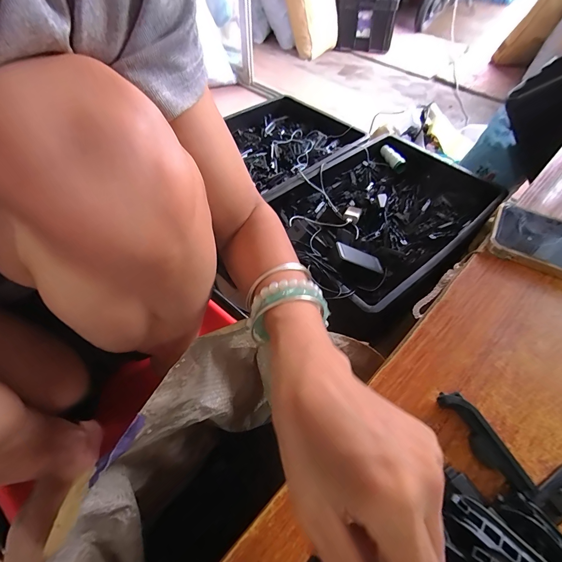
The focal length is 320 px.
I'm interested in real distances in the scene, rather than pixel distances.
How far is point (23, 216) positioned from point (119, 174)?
0.05m

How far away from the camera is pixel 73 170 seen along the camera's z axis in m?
0.13

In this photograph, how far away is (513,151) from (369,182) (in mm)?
385

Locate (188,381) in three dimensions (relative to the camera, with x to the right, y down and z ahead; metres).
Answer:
(-0.076, 0.082, 0.258)

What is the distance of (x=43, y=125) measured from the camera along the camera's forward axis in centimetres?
12.4

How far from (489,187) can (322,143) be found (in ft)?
1.70

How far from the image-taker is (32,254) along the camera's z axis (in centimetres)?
16.0

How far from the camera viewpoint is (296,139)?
108.0cm

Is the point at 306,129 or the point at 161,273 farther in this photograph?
the point at 306,129

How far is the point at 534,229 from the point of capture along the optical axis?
522 mm

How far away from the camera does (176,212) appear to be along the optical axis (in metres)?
0.16

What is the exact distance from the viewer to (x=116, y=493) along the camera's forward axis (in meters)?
0.27

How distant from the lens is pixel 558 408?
9.33 inches

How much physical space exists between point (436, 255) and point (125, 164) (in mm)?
729

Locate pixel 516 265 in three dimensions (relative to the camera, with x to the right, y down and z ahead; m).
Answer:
(0.239, -0.016, 0.321)

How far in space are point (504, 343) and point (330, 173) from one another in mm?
781

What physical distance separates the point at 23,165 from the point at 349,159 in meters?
0.98

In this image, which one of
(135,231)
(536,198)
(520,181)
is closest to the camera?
(135,231)

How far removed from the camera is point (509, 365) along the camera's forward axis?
0.839 ft

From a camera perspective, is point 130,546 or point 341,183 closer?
point 130,546

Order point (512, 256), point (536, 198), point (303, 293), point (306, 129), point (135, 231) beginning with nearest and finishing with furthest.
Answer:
point (135, 231) → point (303, 293) → point (512, 256) → point (536, 198) → point (306, 129)

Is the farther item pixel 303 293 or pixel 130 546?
pixel 130 546

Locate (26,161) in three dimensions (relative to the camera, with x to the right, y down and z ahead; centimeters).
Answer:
(-9.9, -4.6, 12.3)
